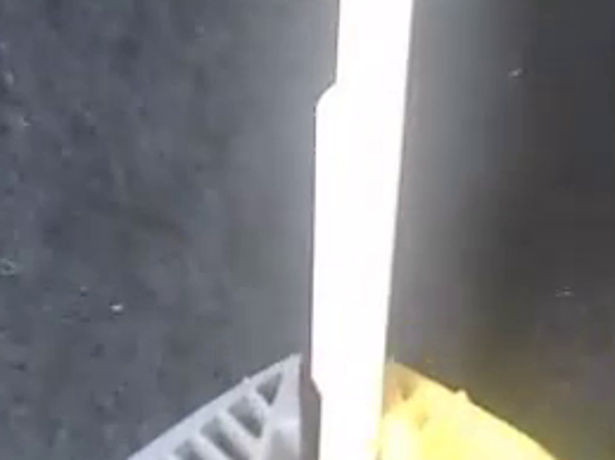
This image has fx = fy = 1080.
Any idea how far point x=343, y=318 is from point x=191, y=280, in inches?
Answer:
Roughly 1.1 in
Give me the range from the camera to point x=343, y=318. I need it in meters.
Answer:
Roughly 0.134 m
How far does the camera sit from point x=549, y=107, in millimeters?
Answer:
Roughly 143 mm
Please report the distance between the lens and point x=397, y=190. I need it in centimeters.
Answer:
Roughly 14.7 cm
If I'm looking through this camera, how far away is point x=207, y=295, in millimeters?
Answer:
Roughly 153 mm
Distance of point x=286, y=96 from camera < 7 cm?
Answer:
No
